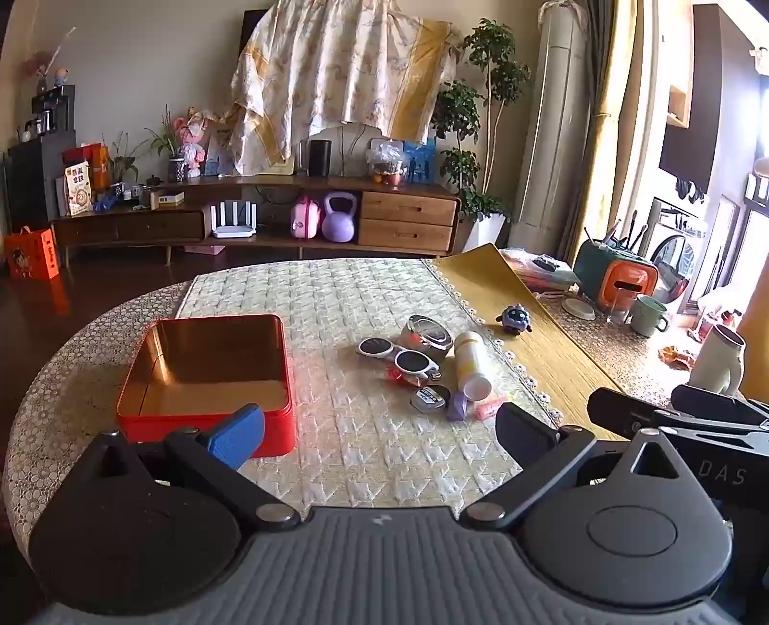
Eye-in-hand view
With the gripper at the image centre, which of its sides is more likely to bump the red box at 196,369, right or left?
Left
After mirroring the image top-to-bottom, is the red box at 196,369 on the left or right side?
Left
